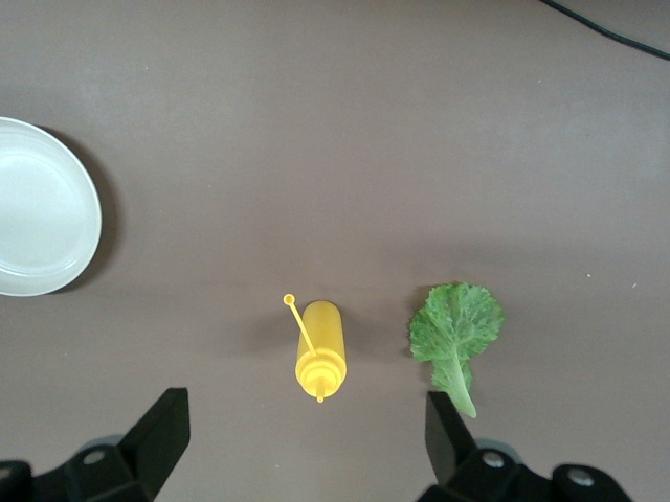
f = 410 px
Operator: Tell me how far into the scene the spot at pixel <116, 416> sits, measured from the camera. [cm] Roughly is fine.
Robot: 53 centimetres
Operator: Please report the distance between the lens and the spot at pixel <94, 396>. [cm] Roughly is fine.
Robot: 52 centimetres
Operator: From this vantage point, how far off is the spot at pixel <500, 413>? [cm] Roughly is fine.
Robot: 56 centimetres
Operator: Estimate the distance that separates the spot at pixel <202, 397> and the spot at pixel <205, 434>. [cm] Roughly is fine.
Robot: 6 centimetres
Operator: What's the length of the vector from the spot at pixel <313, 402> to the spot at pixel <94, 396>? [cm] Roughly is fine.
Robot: 29 centimetres
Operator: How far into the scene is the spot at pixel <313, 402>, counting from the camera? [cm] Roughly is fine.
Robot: 54 centimetres
